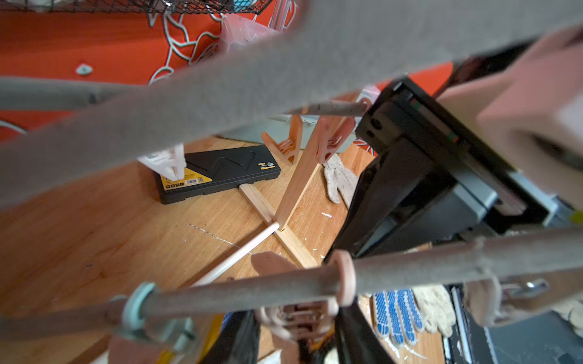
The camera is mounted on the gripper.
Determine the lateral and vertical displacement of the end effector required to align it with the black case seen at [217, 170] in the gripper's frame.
left by 15.7 cm and down by 9.0 cm

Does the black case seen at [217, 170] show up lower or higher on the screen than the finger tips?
higher

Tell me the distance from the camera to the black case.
roughly 41.7 cm

